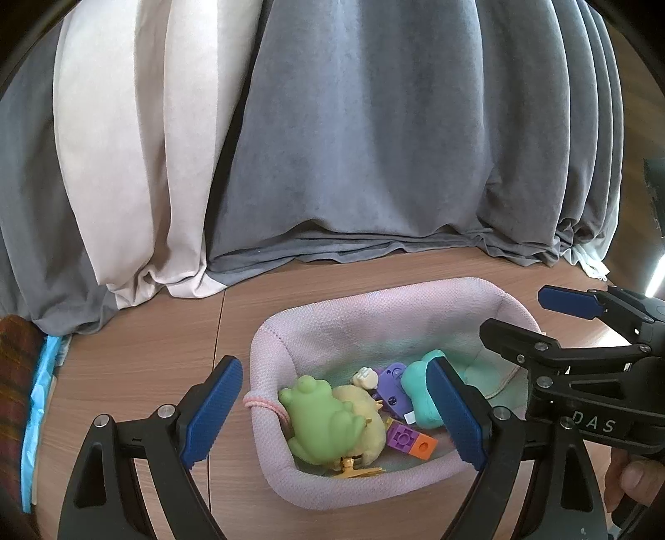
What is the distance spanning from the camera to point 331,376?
0.217m

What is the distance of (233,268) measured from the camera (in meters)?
0.418

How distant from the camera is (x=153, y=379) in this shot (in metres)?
0.265

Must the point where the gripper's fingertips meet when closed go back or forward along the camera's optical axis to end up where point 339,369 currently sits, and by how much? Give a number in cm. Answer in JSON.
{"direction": "forward", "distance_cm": 8.8}

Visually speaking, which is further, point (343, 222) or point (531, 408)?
point (343, 222)

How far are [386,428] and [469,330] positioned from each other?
12.1 centimetres

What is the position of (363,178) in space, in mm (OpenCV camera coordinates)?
(50, -178, 386)

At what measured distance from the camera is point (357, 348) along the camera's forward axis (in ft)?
0.711

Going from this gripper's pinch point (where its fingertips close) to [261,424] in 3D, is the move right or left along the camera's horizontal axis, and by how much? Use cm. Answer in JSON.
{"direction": "left", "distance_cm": 4.1}

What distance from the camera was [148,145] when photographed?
0.734 ft

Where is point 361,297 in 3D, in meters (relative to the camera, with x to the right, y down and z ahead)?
(0.023, 0.007, 0.206)

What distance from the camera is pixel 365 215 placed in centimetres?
42.6

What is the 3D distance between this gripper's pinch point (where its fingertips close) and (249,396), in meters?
0.059

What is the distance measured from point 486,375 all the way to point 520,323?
70mm

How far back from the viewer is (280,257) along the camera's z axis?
0.444m

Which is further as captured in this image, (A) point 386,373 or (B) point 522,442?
(A) point 386,373

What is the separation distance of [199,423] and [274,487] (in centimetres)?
7.8

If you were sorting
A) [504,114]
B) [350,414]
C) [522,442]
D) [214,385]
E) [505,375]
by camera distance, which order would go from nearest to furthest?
[522,442] → [214,385] → [350,414] → [505,375] → [504,114]

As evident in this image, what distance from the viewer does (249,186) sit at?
300 millimetres

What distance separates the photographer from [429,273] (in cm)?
42.2

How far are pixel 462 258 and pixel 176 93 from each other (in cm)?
53.5

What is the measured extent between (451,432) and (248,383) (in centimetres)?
24.5

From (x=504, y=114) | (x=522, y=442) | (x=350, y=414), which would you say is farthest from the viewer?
(x=504, y=114)

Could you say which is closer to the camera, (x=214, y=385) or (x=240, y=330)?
(x=214, y=385)

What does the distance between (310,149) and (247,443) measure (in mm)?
339

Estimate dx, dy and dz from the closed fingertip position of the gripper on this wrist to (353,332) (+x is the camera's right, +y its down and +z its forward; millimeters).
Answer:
(17, 1, 76)

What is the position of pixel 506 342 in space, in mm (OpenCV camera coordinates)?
(90, 28, 109)
